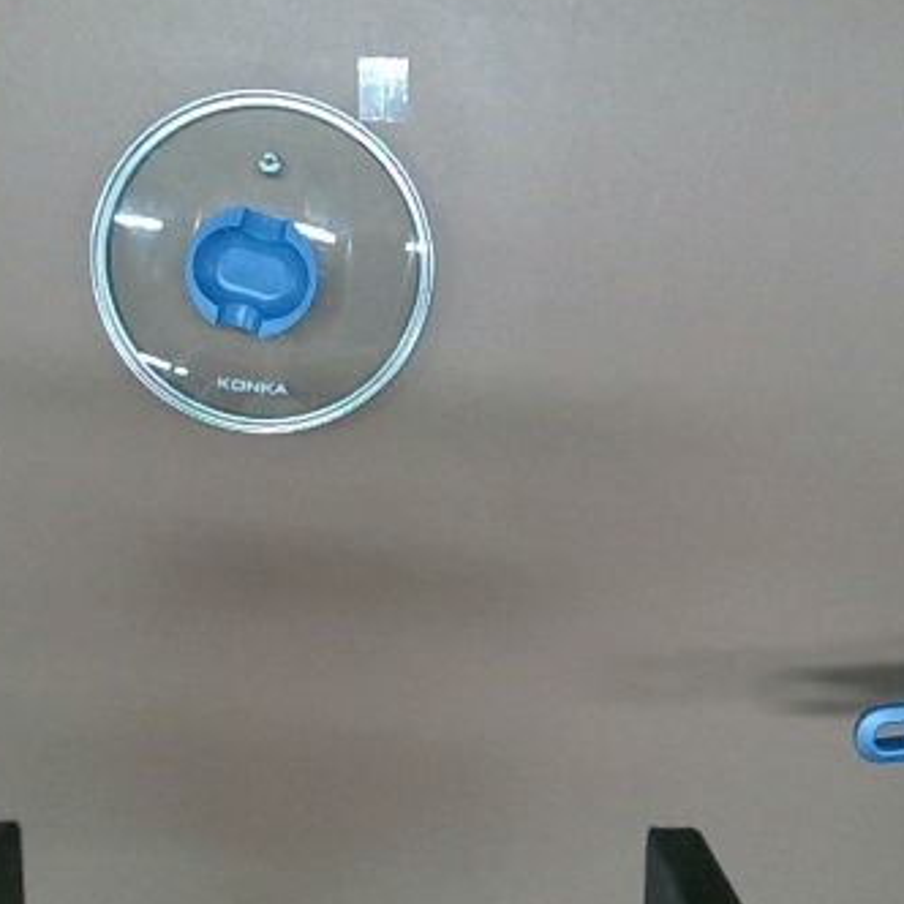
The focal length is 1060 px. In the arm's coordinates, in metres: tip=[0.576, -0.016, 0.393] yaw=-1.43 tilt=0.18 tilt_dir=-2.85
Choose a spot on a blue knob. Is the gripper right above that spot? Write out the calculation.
Blue knob: at (249, 265)
Spot straight below the gripper: (362, 365)
Offset right in the picture ~ -0.049 m
Offset up in the picture ~ 0.058 m
Picture right, in the arm's axes = (cos(yaw), sin(yaw)) = (cos(-1.43), sin(-1.43)) = (0.140, -0.990)
Picture up, in the arm's axes = (-sin(yaw), cos(yaw)) = (0.990, 0.140)
Move = offset right * picture right + offset up * picture up = -0.049 * (0.140, -0.990) + 0.058 * (0.990, 0.140) = (0.051, 0.057) m
New position = tip + move = (0.576, -0.016) + (0.051, 0.057) = (0.627, 0.041) m
Distance to move = sqrt(0.051**2 + 0.057**2) = 0.076 m
Lined up (within 0.02 m)? 0.076 >= 0.02, so no
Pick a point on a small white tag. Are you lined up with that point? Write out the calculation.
Small white tag: at (382, 80)
Spot straight below the gripper: (362, 365)
Offset right in the picture ~ 0.014 m
Offset up in the picture ~ 0.140 m
Picture right, in the arm's axes = (cos(yaw), sin(yaw)) = (cos(-1.43), sin(-1.43)) = (0.140, -0.990)
Picture up, in the arm's axes = (-sin(yaw), cos(yaw)) = (0.990, 0.140)
Move = offset right * picture right + offset up * picture up = 0.014 * (0.140, -0.990) + 0.140 * (0.990, 0.140) = (0.141, 0.006) m
New position = tip + move = (0.576, -0.016) + (0.141, 0.006) = (0.717, -0.010) m
Distance to move = sqrt(0.141**2 + 0.006**2) = 0.141 m
Lined up (within 0.02 m)? 0.141 >= 0.02, so no
